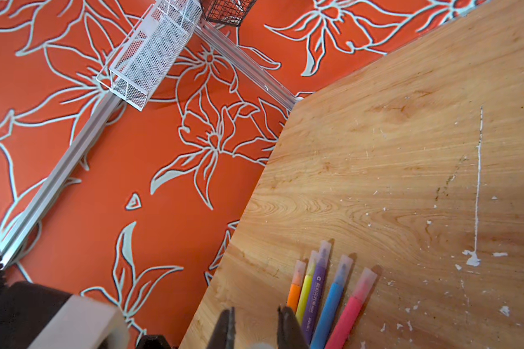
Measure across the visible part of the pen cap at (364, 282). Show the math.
Real size ≈ 3.4 cm
Opposite edges: (357, 298), (371, 270)
Size in the image = sqrt((371 - 357)^2 + (298 - 270)^2) = 31 px
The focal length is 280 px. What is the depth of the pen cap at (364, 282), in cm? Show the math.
Depth = focal length * real size / size in the image = 280 * 3.4 / 31 = 30.7 cm
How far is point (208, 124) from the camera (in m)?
0.794
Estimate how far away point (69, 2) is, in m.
0.673
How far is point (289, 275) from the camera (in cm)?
45.8
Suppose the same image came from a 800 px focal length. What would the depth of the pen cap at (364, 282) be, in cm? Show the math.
Depth = focal length * real size / size in the image = 800 * 3.4 / 31 = 87.7 cm
